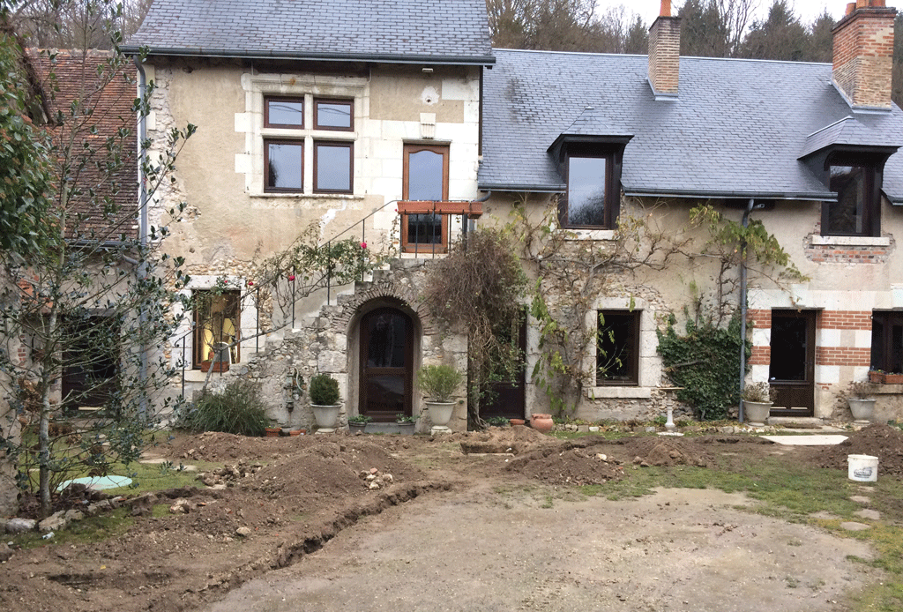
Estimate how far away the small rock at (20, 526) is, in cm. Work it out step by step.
Endpoints: (5, 525), (36, 525)
Actual size ≈ 23.0 cm
Apparent size = 36 − 5 = 31 px
Focal length ≈ 680 px
Distance = focal length × actual size ÷ apparent size = 680 × 23.0 ÷ 31 = 504.5 cm
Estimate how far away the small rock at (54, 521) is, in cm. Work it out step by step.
Endpoints: (38, 525), (65, 519)
Actual size ≈ 21.7 cm
Apparent size = √((65 − 38)² + (525 − 519)²) = 28 px
Distance = focal length × actual size ÷ apparent size = 680 × 21.7 ÷ 28 = 527.0 cm
